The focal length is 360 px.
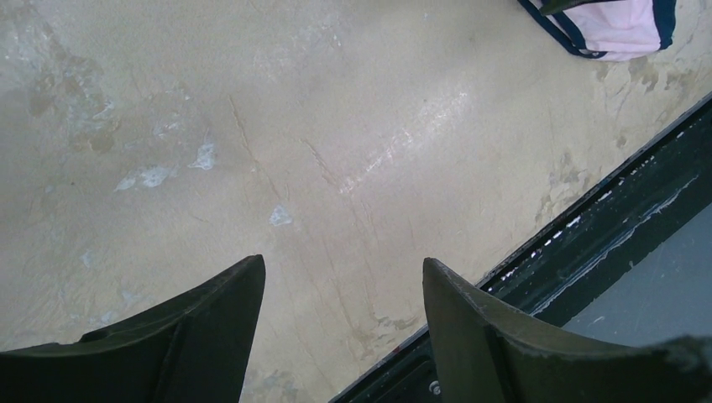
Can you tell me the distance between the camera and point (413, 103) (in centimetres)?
29.2

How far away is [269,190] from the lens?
27.5 centimetres

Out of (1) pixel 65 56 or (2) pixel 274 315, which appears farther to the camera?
(2) pixel 274 315

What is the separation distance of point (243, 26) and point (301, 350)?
26.4 cm

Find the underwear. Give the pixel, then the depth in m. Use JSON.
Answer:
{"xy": [618, 25], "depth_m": 0.331}

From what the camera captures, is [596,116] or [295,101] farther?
[596,116]

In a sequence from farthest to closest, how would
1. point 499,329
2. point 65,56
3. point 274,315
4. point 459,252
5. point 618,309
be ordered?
point 618,309 > point 459,252 > point 274,315 > point 65,56 > point 499,329

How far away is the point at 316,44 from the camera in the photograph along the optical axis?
257 mm

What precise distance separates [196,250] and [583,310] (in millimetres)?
419

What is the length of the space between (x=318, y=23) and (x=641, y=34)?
1.012ft

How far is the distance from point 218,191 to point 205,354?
19.1 centimetres

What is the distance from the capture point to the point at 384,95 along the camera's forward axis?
283mm

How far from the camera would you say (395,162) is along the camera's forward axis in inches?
11.89

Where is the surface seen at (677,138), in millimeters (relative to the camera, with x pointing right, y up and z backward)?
(349, 71, -396)

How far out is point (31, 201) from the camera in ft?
0.75

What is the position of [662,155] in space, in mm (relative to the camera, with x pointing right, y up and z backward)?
(333, 52, -395)

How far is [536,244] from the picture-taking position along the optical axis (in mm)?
375

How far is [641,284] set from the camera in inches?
17.26
